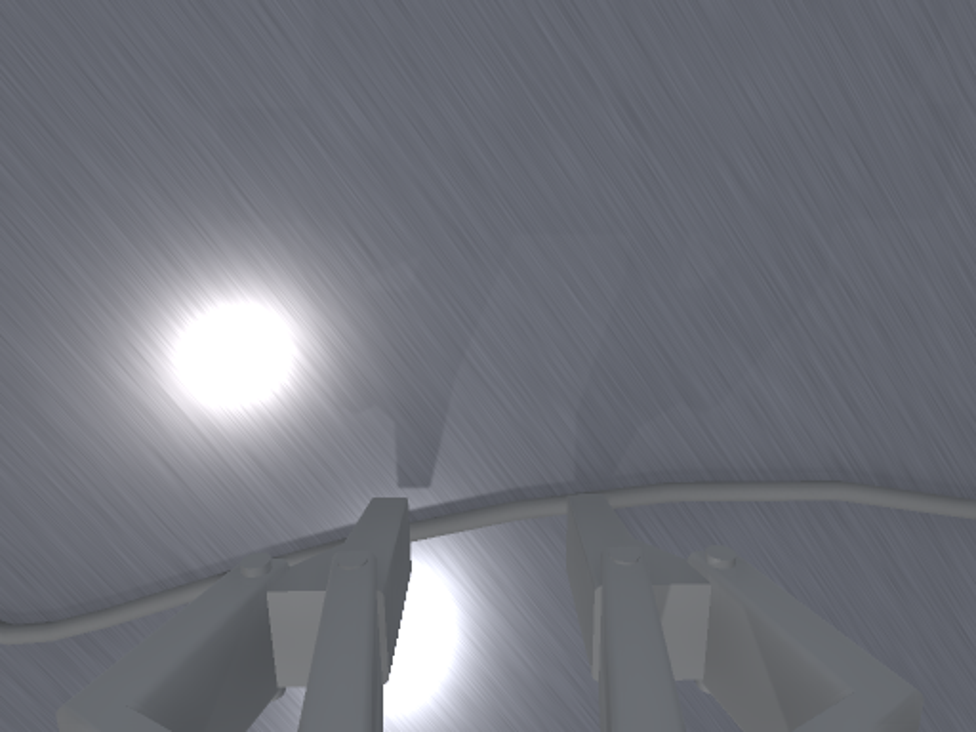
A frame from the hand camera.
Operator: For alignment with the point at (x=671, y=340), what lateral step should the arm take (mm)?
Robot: My estimate is 40 mm right.
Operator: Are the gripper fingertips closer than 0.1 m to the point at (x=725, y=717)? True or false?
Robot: True
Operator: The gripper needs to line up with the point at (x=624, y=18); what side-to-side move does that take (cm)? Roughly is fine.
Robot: Approximately 3 cm right.
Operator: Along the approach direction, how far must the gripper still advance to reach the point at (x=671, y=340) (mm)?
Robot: Still 15 mm.
